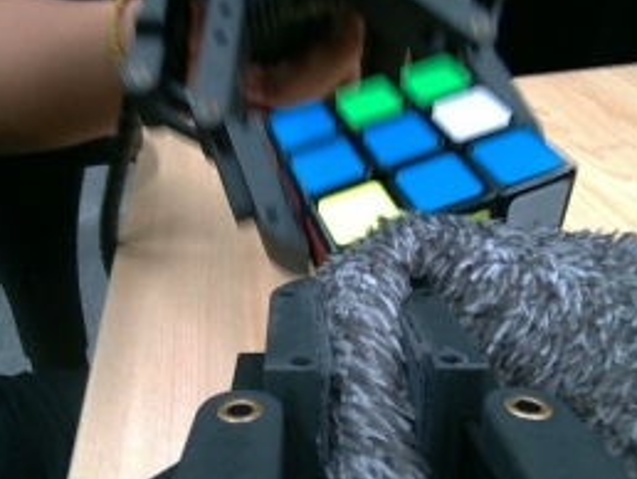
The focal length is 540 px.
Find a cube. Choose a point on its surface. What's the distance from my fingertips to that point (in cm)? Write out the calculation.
Where the fingertips would meet: at (347, 315), depth ≈ 11.2 cm
Cube: at (413, 141), depth ≈ 13.2 cm
Ahead = object depth - fingertip depth = 13.2 - 11.2 = 2.0 cm
Right of the fingertips ≈ 1.8 cm
Down from the fingertips ≈ -4.1 cm
Distance = √(ahead² + right² + down²) = √(2.0² + 1.8² + (-4.1)²) = 4.9 cm
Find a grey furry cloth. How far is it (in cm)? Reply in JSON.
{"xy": [549, 322], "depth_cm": 8.3}
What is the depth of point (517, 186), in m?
0.11
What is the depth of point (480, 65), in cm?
14.4
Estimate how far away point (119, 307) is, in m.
0.30
